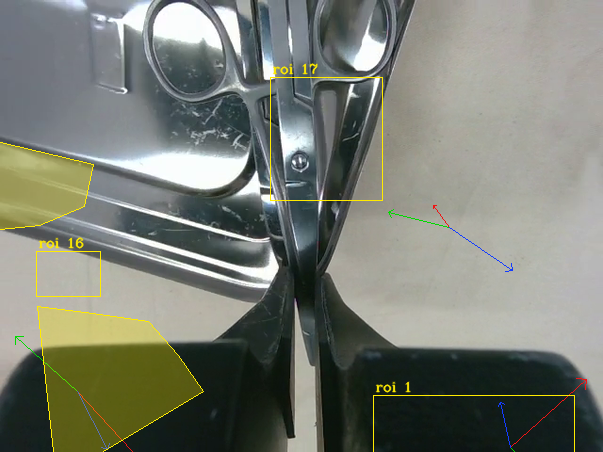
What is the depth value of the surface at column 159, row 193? About 16.6 cm
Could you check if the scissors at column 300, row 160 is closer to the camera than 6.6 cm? No
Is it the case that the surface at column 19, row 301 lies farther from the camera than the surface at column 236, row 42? Yes
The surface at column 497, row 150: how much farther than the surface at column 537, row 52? About 2.1 cm
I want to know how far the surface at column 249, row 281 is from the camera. About 17.6 cm
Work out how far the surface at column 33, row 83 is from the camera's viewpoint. About 14.8 cm
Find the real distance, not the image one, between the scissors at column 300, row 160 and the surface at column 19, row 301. About 20.1 cm
